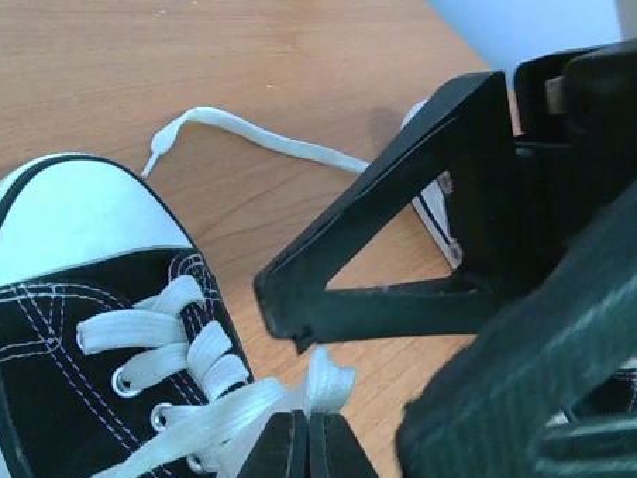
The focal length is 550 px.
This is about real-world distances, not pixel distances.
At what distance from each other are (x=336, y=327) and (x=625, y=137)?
0.07 meters

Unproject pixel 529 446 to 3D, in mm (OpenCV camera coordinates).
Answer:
(25, 25, 66)

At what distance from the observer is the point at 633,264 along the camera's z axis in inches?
2.43

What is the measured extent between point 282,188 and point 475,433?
25.8cm

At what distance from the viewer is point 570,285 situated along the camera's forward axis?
0.213ft

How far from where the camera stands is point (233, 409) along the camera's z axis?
129mm

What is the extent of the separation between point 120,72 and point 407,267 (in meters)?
0.20

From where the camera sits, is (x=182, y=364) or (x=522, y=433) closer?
(x=522, y=433)

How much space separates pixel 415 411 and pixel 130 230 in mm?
148

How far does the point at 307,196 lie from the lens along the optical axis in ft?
1.05

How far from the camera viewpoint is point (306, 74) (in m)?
0.41

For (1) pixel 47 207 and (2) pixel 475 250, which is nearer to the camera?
(2) pixel 475 250

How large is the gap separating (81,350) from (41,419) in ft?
0.07

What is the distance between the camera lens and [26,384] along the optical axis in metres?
0.15

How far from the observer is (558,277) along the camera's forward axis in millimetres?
67

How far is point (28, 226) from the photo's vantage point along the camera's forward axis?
0.575 feet

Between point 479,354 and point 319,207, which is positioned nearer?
point 479,354

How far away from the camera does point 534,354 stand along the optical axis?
2.43 inches

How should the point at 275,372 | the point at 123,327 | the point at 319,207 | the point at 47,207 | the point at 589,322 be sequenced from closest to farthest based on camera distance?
the point at 589,322, the point at 123,327, the point at 47,207, the point at 275,372, the point at 319,207

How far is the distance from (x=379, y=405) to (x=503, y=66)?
0.57m

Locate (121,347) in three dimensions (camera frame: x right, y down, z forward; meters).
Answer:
(-0.056, 0.031, 0.156)

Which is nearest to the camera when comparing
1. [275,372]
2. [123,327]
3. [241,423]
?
[241,423]

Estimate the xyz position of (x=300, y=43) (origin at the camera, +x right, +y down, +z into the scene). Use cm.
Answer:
(-1.4, -15.2, 43.2)
